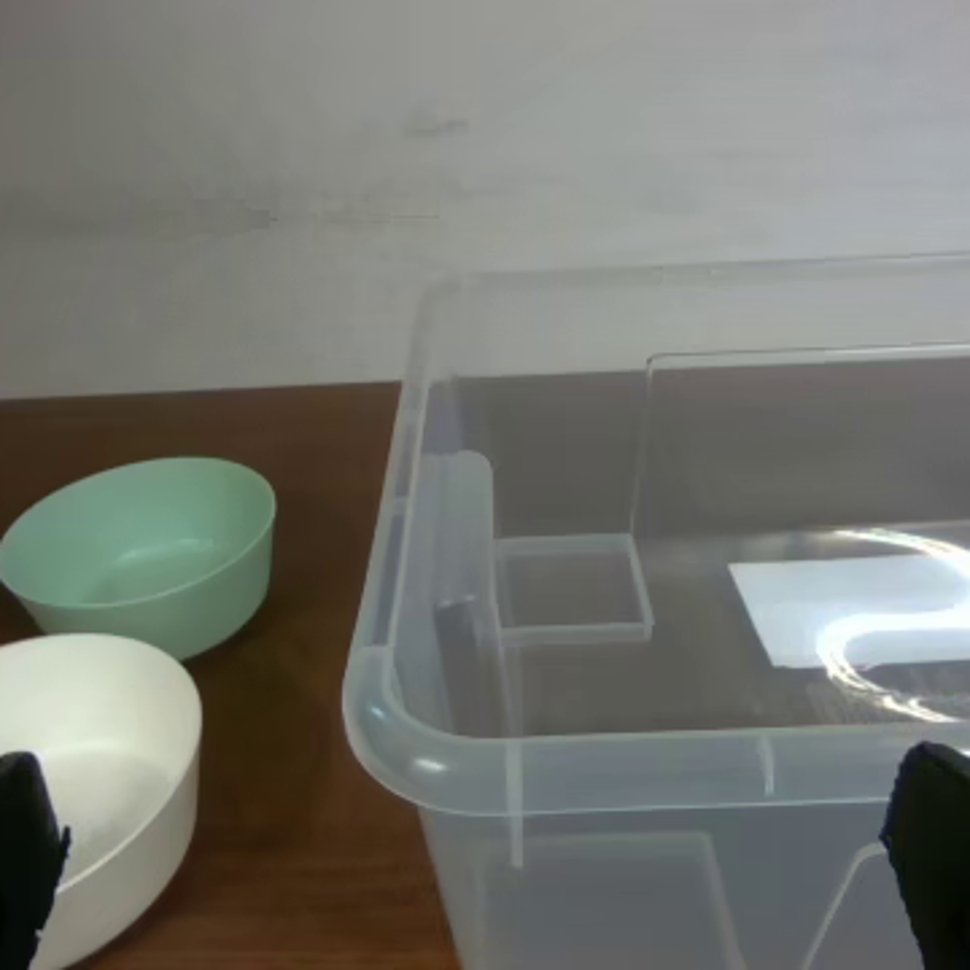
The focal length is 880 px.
Q: Would shoving the white bowl near (82, 699) leftward bring it closer to the middle of the picture?
A: No.
Q: Which side of centre, left or right, is the only one the part of the white bowl near (82, 699) is absent from?
A: Right.
Q: If you stood in front of the camera looking at it, would the mint green bowl near (136, 556) be on your right?
A: Yes.
